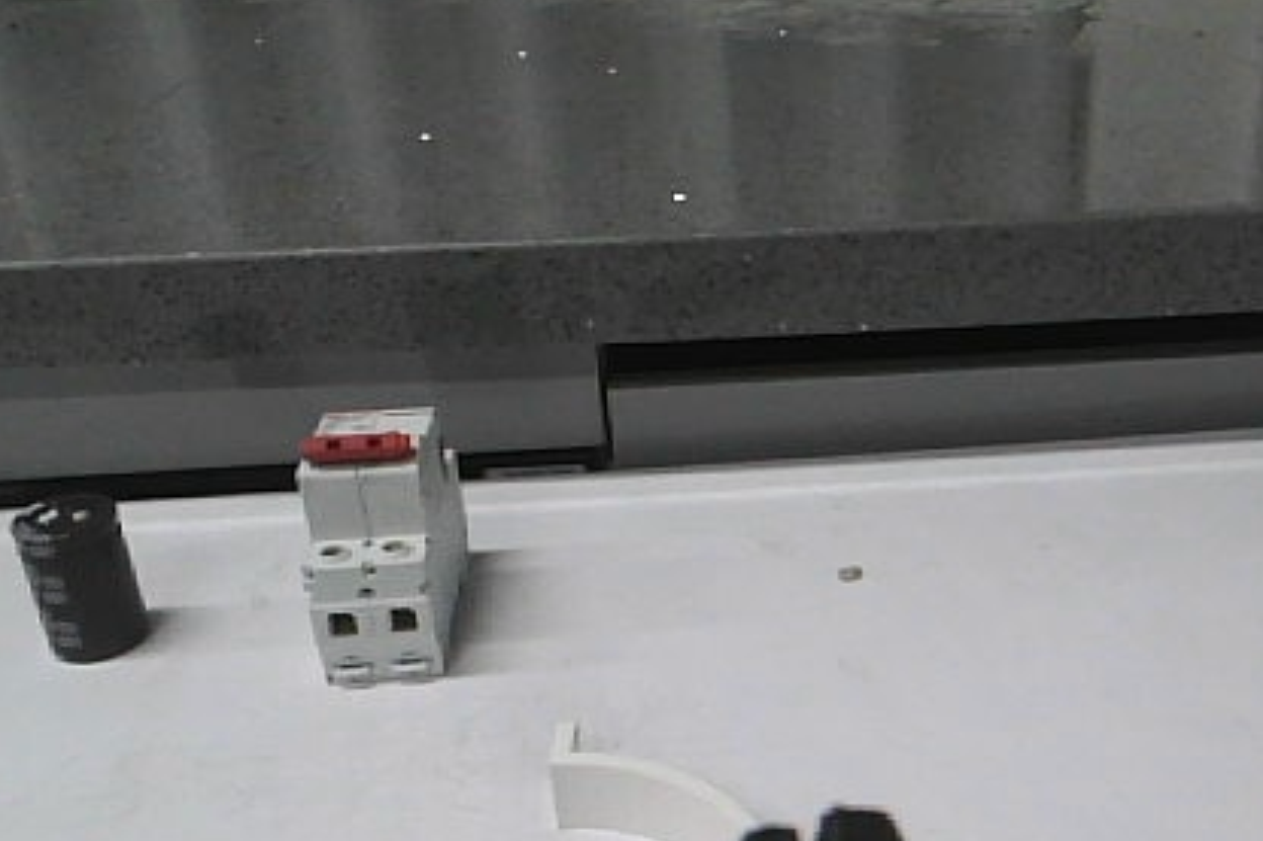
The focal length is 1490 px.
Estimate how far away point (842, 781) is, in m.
0.41
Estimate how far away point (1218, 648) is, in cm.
45.9
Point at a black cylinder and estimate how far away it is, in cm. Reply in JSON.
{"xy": [68, 538], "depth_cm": 44.3}
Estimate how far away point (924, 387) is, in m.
0.58
